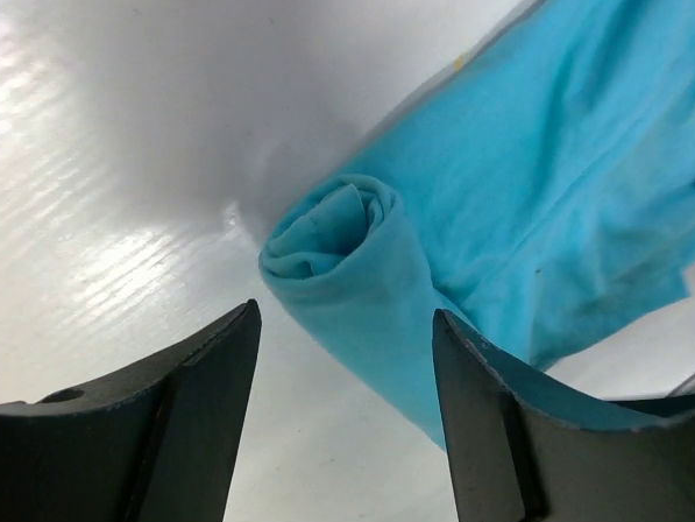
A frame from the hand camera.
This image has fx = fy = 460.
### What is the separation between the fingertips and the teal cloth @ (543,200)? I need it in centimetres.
12.1

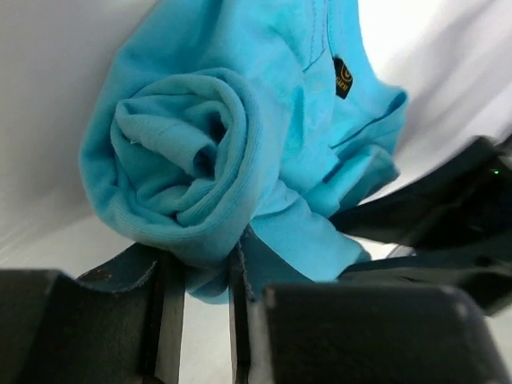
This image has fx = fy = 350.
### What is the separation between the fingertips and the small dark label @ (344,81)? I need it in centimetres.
12.6

